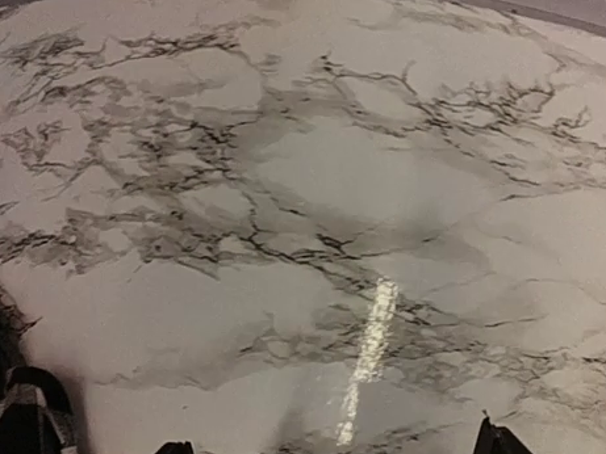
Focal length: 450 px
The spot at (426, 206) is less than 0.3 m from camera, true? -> yes
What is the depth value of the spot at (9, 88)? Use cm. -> about 32.3 cm
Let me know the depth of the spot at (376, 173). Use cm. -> about 23.9 cm
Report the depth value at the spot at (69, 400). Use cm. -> about 21.8 cm
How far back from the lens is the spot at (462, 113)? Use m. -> about 0.245 m
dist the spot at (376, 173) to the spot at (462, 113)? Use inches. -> about 2.5 in
